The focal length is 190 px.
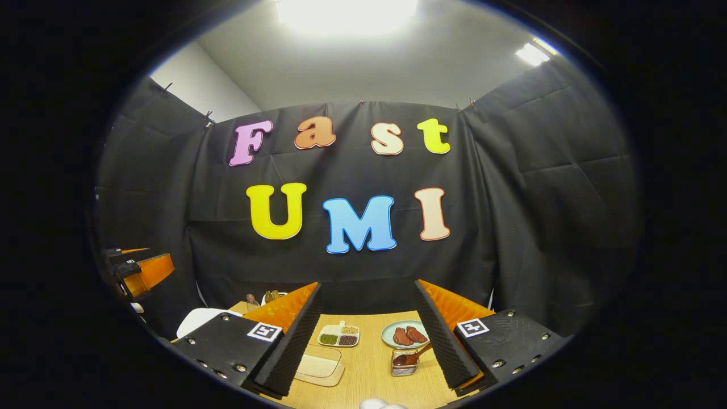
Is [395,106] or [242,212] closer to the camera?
[242,212]

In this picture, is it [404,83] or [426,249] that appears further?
[404,83]

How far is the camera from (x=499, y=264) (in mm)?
752

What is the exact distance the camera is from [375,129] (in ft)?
3.261

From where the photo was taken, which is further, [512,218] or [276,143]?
[276,143]

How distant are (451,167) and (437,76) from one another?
5.826 feet

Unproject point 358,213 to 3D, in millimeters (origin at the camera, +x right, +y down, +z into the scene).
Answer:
(-33, 31, 900)

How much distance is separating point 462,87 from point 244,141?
8.491ft

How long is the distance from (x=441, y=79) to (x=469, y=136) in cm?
146.4

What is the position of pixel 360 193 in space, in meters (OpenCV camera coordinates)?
(-0.025, -0.082, 0.916)

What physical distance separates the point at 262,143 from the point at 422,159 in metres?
0.950

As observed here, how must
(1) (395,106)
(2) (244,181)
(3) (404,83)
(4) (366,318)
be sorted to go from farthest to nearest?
(3) (404,83)
(1) (395,106)
(2) (244,181)
(4) (366,318)

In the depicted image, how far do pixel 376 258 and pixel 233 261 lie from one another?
80.0 cm

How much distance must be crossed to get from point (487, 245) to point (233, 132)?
1.751 m

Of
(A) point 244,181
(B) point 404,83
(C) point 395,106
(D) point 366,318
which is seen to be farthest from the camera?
(B) point 404,83

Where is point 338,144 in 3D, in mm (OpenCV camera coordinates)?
(-150, -400, 950)

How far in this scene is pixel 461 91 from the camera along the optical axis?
1.756 m

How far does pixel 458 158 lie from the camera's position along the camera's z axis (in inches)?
39.41

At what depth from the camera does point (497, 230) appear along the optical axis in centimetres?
79.5

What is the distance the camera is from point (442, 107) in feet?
3.669

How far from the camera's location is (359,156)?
95.0 cm

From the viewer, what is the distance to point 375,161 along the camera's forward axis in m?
0.953

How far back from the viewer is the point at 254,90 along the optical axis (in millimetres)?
1672
